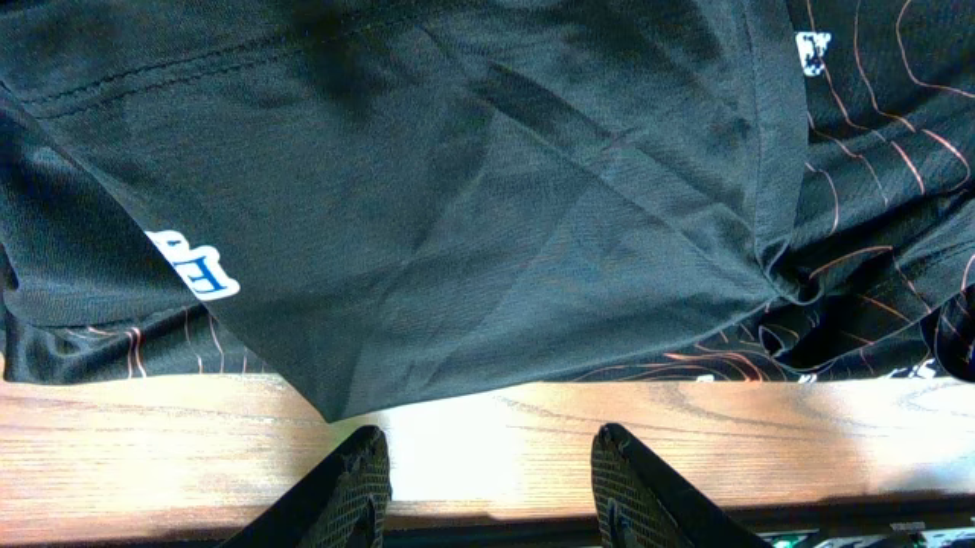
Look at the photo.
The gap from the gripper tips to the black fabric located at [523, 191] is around 7.6 centimeters.
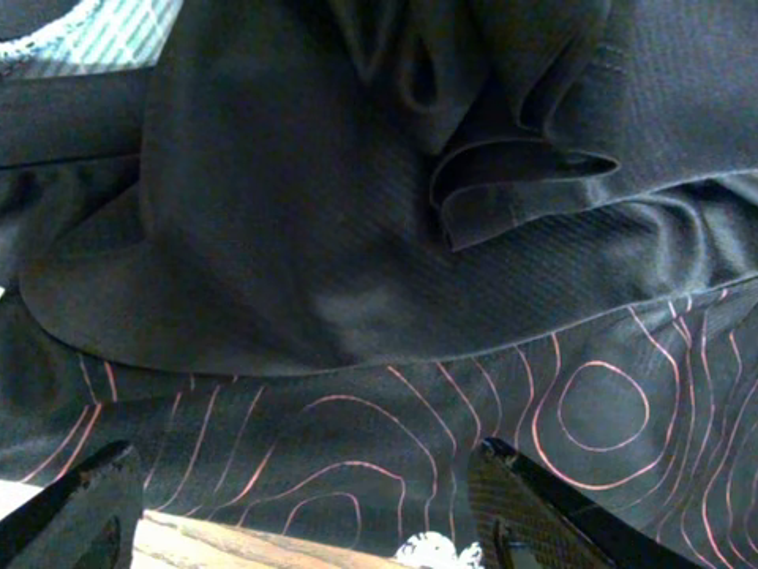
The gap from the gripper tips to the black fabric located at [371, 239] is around 5.0 centimeters.
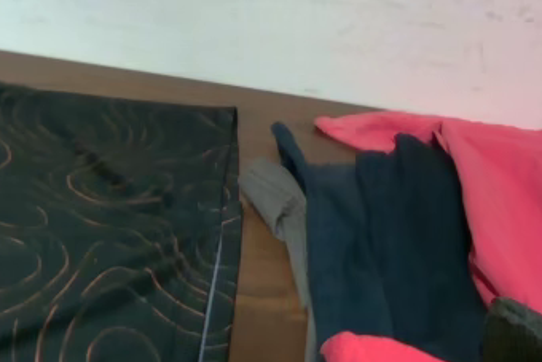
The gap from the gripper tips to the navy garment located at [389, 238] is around 30.2 centimeters.
